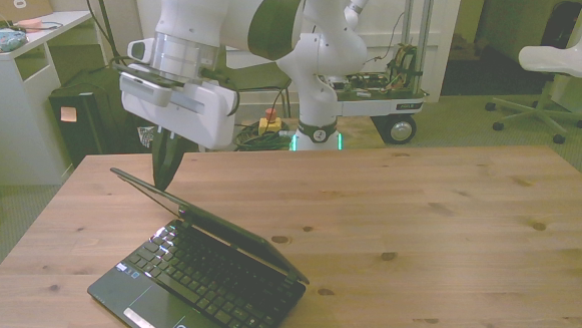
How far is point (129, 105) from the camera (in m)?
0.595
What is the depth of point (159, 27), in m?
0.504
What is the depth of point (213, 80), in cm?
51.3
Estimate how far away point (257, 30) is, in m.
0.543
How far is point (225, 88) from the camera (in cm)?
50.5
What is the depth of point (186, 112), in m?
0.529
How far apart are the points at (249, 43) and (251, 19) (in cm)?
3.4
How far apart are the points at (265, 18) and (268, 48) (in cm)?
4.0
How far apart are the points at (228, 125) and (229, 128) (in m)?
0.005
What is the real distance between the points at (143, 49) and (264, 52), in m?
0.168
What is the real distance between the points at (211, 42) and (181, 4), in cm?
5.8
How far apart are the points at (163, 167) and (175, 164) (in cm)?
1.9
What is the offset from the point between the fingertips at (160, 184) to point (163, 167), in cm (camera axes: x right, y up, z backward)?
1.1, 2.5, 2.5
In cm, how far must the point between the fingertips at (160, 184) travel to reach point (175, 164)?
4.3
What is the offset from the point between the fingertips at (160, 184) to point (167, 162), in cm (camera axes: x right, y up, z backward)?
1.8, 3.1, 3.0
